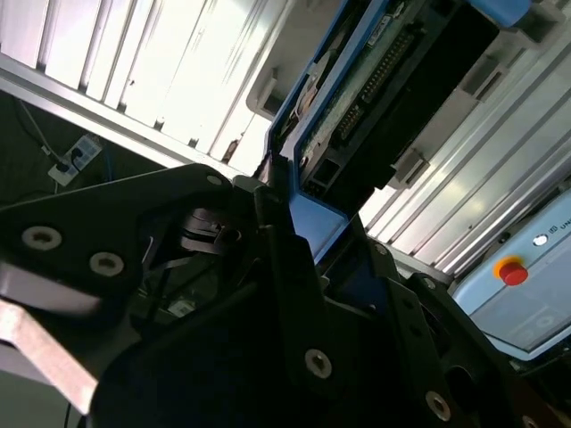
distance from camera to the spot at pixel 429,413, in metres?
approximately 0.068 metres
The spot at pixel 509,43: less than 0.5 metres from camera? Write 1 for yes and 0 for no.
1
